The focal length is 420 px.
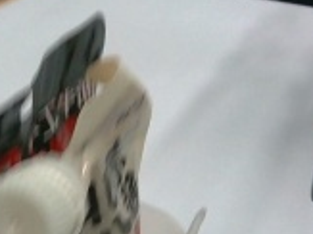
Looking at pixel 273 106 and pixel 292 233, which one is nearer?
pixel 292 233

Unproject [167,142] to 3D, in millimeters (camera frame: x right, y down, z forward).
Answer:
(8, 22, 353)

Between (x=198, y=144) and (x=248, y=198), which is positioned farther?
(x=198, y=144)

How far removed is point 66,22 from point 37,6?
66 mm

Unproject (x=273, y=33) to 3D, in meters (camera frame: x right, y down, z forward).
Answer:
(0.144, -0.104, 0.542)

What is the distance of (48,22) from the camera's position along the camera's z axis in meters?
0.531

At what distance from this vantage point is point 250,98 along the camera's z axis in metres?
0.417

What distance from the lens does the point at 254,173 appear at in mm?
332

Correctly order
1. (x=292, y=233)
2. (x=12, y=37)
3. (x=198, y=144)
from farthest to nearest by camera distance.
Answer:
(x=12, y=37) > (x=198, y=144) > (x=292, y=233)

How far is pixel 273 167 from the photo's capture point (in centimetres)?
34.0

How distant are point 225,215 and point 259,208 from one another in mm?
27

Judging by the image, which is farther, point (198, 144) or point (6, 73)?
point (6, 73)

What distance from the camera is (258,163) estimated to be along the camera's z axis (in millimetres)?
342

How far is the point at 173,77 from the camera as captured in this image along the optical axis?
1.444 feet

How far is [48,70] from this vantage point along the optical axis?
12.9 cm

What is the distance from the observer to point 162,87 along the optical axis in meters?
0.422

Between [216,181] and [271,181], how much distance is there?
0.042 metres

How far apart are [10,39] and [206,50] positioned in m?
0.233

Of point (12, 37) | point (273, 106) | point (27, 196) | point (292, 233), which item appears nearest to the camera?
point (27, 196)

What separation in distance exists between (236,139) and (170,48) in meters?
0.167

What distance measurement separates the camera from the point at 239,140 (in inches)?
14.27

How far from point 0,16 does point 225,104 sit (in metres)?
0.326

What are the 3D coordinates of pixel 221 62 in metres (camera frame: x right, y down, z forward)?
(0.070, -0.060, 0.472)
